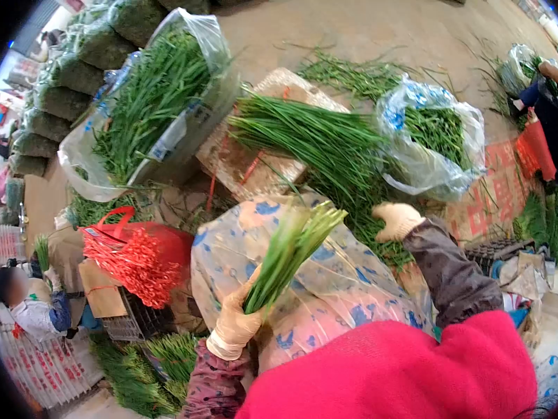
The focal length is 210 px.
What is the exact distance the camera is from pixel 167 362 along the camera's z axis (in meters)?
0.777

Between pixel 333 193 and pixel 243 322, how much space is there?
647 millimetres

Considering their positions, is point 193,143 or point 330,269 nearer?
point 330,269

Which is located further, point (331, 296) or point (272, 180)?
point (272, 180)

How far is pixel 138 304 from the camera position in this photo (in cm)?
76.0

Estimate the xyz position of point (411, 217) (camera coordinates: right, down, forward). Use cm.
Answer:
(25.8, 1.5, 36.1)

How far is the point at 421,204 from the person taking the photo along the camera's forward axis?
81.0cm

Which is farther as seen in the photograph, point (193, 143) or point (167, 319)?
point (167, 319)

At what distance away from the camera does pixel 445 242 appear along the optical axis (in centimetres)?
28.9

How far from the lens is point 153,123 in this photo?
0.433 m

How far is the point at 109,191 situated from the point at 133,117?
0.213 m

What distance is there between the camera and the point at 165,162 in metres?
0.542

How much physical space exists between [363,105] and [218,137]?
0.672 meters

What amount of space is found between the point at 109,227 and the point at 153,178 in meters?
0.277

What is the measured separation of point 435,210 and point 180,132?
1043 mm

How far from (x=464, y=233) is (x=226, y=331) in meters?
1.141

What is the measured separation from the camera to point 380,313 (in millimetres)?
279

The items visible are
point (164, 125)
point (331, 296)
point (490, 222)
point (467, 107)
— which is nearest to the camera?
point (331, 296)

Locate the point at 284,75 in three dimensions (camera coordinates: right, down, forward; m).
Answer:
(0.014, -0.451, 0.623)

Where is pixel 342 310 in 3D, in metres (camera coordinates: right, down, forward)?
(0.095, 0.156, 0.292)

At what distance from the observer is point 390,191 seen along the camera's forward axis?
0.809 metres

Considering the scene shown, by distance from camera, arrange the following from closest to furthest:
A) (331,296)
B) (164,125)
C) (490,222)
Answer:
(331,296)
(164,125)
(490,222)

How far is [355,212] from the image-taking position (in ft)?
2.624
